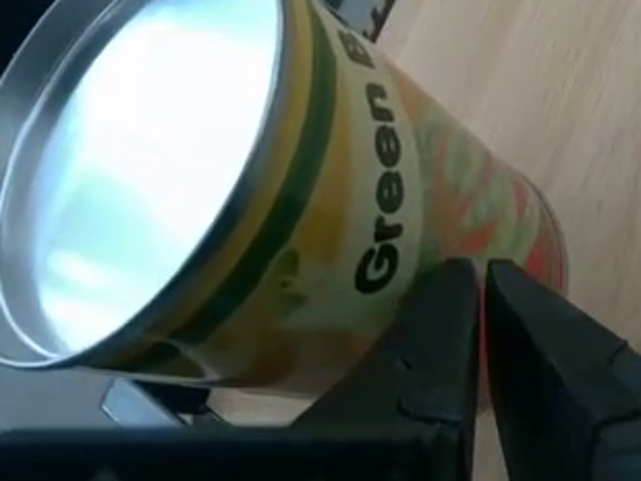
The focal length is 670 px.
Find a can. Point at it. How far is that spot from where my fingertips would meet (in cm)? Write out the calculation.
Where the fingertips would meet: at (481, 287), depth ≈ 11.0 cm
Can: at (220, 183), depth ≈ 7.6 cm
Ahead = object depth − fingertip depth = 7.6 − 11.0 = -3.4 cm
Right of the fingertips ≈ -3.3 cm
Down from the fingertips ≈ -1.8 cm
Distance = √(ahead² + right² + down²) = √((-3.4)² + (-3.3)² + (-1.8)²) = 5.1 cm
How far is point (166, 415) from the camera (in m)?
0.16
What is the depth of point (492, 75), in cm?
18.2
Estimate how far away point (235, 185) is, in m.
0.07
